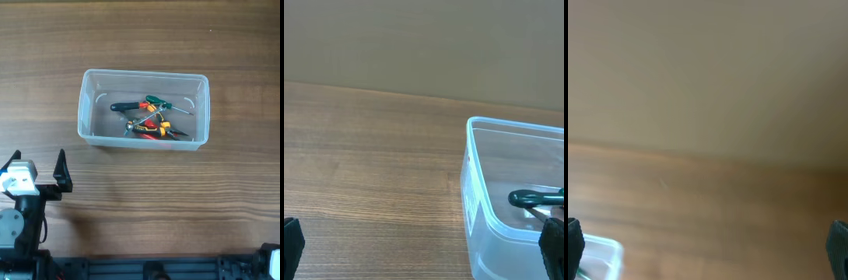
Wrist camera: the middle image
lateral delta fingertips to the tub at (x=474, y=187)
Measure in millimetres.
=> 50 right
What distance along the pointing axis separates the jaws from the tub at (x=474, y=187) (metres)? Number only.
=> 0.134
